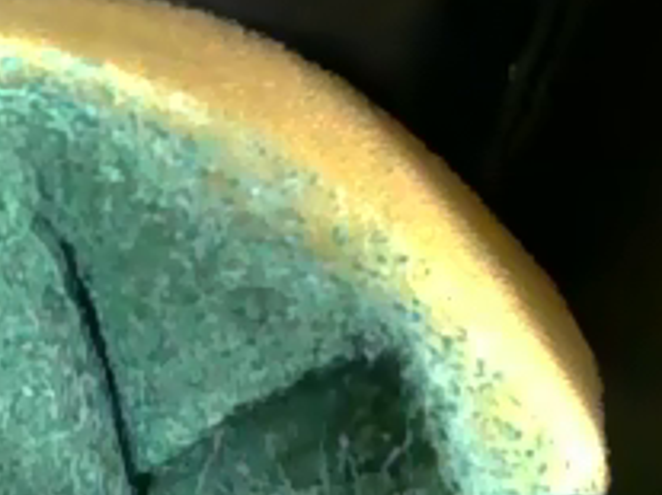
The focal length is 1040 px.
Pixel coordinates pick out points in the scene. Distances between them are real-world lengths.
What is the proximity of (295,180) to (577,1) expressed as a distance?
0.039 metres

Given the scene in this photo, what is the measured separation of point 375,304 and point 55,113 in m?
0.026

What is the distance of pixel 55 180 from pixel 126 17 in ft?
0.048

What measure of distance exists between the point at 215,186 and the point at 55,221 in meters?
0.011

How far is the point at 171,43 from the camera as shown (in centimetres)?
7.4

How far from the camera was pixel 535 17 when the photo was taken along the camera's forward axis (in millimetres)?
101

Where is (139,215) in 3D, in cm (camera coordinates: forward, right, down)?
(7.0, -1.3, -0.2)

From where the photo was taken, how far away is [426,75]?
0.102m

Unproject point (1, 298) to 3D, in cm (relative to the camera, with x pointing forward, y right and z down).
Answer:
(7.0, -2.3, 0.4)

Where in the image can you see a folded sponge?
(126, 365)

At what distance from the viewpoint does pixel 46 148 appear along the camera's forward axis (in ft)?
0.223

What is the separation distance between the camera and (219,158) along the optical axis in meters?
0.070

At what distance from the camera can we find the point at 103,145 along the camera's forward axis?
6.8 centimetres

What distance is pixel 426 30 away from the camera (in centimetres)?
10.0

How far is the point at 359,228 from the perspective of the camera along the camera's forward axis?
0.072 m
